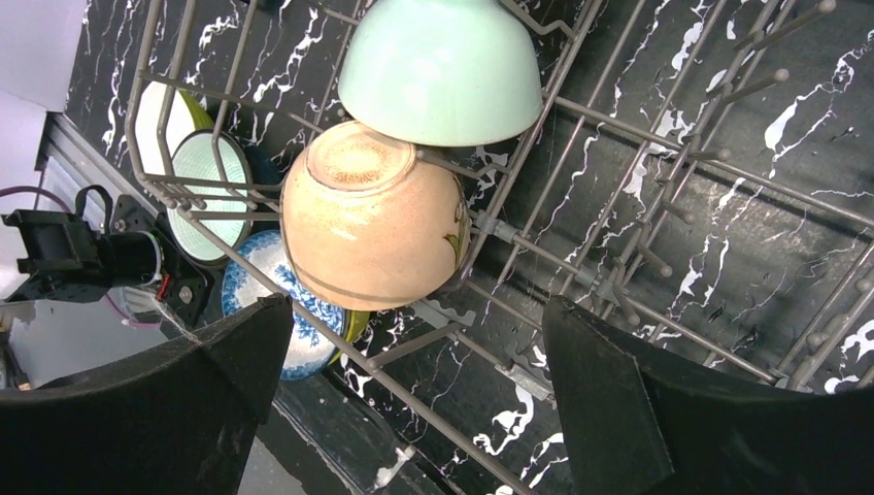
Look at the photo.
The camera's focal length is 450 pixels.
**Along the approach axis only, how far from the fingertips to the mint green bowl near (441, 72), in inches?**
about 4.8 inches

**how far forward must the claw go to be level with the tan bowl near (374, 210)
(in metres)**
about 0.074 metres

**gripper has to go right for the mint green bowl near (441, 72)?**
yes

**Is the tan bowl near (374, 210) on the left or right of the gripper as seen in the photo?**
left

